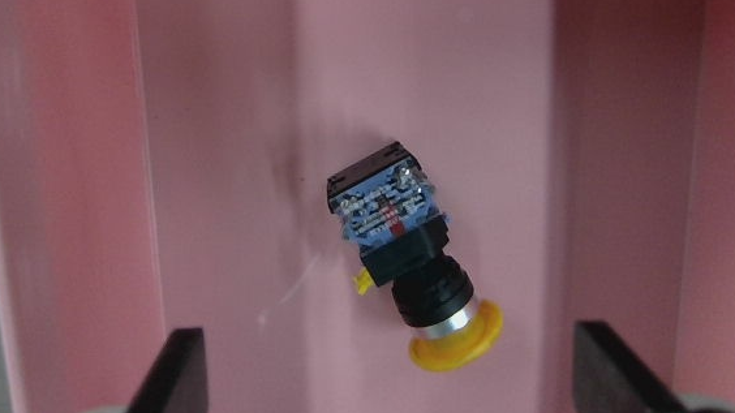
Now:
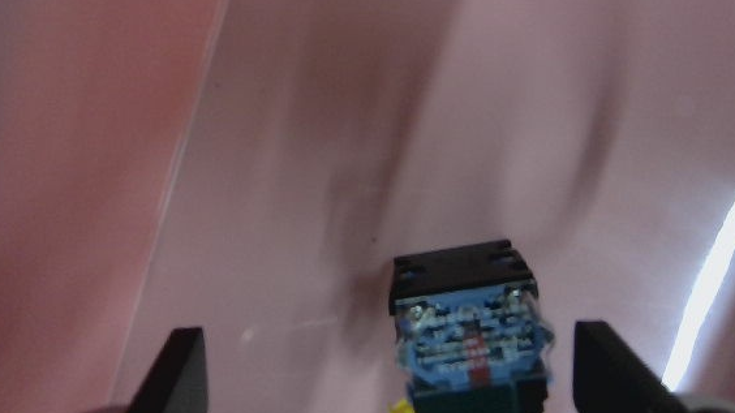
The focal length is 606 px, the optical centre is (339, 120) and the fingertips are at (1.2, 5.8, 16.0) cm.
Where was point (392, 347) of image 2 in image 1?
[340, 233]
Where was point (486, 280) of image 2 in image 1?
[381, 167]
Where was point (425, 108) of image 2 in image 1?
[302, 81]
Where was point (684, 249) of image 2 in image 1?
[504, 105]
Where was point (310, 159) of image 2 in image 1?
[239, 146]
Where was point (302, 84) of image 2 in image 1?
[212, 96]
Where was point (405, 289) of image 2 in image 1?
[334, 192]
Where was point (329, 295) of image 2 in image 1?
[291, 221]
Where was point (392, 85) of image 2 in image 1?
[273, 74]
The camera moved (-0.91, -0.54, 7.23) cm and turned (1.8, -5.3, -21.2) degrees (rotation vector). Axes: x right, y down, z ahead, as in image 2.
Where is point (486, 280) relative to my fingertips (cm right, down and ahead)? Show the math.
In image 1: (381, 167)
Lens distortion: small
Corrected for the turn = (381, 167) rotated by (-1.8, 5.3, 21.2) degrees = (413, 209)
Shift in x = 413 - 486 = -73 px
Pixels from centre = 413 - 339 = 74 px
Depth = (focal length * move right - pixels from centre * move ahead) / shift = (606 * (-0.91) - 74 * 7.23) / (-73) = (-551.46 - 535.02) / (-73) = -1086.48 / (-73) = 14.9 cm
Right of the camera = (x - centre x) * depth / focal length = (486 - 339) * 14.9 / 606 = 3.6 cm
Down from the camera = (y - centre y) * depth / focal length = (280 - 120) * 14.9 / 606 = 3.9 cm
From the fingertips = (right, down, depth) - fingertips = (3.6, 3.9, 14.9) - (1.2, 5.8, 16.0) = (2.4, -1.9, -1.1) cm
If I closed now, would that point be between the fingertips? no
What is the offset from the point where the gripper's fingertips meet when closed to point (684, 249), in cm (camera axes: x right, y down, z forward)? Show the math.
In image 1: (504, 105)
Lens distortion: small
Corrected for the turn = (504, 105) rotated by (-1.8, 5.3, 21.2) degrees = (555, 197)
Shift in x = 555 - 684 = -129 px
Pixels from centre = 555 - 339 = 216 px
Depth = (focal length * move right - pixels from centre * move ahead) / shift = (606 * (-0.91) - 216 * 7.23) / (-129) = (-551.46 - 1561.68) / (-129) = -2113.14 / (-129) = 16.4 cm
Right of the camera = (x - centre x) * depth / focal length = (684 - 339) * 16.4 / 606 = 9.3 cm
Down from the camera = (y - centre y) * depth / focal length = (249 - 120) * 16.4 / 606 = 3.5 cm
From the fingertips = (right, down, depth) - fingertips = (9.3, 3.5, 16.4) - (1.2, 5.8, 16.0) = (8.1, -2.3, 0.4) cm
If I closed now, would that point be between the fingertips? no
